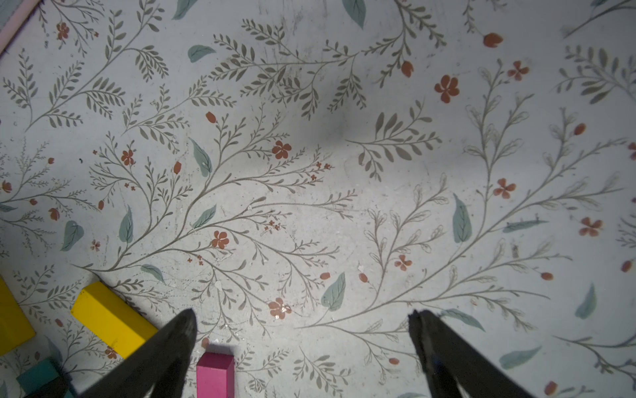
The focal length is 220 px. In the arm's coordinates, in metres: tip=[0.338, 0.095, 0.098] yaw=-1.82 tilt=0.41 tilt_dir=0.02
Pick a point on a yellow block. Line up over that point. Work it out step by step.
Yellow block: at (100, 310)
Spot straight below the gripper: (323, 254)
Error right in the picture ≈ -0.194 m
Error up in the picture ≈ -0.050 m
Picture right, in the arm's axes = (cos(yaw), sin(yaw)) = (cos(-1.82), sin(-1.82)) = (-0.247, -0.969)
Picture up, in the arm's axes = (-sin(yaw), cos(yaw)) = (0.969, -0.247)
Move = error right × picture right + error up × picture up = -0.194 × (-0.247, -0.969) + (-0.050) × (0.969, -0.247) = (-0.001, 0.200) m
Target = tip + move = (0.338, 0.095) + (-0.001, 0.200) = (0.337, 0.295) m
Distance to move = √((-0.001)² + 0.200²) = 0.200 m
Already lined up (within 0.02 m)? 0.200 ≥ 0.02, so no
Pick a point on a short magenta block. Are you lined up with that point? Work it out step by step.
Short magenta block: at (215, 365)
Spot straight below the gripper: (323, 254)
Error right in the picture ≈ -0.091 m
Error up in the picture ≈ -0.092 m
Picture right, in the arm's axes = (cos(yaw), sin(yaw)) = (cos(-1.82), sin(-1.82)) = (-0.247, -0.969)
Picture up, in the arm's axes = (-sin(yaw), cos(yaw)) = (0.969, -0.247)
Move = error right × picture right + error up × picture up = -0.091 × (-0.247, -0.969) + (-0.092) × (0.969, -0.247) = (-0.067, 0.111) m
Target = tip + move = (0.338, 0.095) + (-0.067, 0.111) = (0.271, 0.206) m
Distance to move = √((-0.067)² + 0.111²) = 0.130 m
Lined up (within 0.02 m)? 0.130 ≥ 0.02, so no
